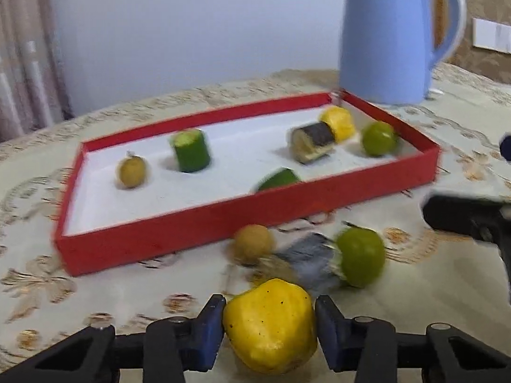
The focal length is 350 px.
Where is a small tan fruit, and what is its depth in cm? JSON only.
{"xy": [253, 242], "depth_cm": 22.0}
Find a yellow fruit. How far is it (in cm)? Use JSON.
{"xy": [271, 332], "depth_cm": 13.1}
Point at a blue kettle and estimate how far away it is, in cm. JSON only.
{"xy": [391, 28], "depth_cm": 44.5}
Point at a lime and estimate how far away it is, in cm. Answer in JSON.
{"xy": [379, 139], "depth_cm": 32.6}
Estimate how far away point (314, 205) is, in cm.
26.0
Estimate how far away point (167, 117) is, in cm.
48.1
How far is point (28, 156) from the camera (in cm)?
42.0
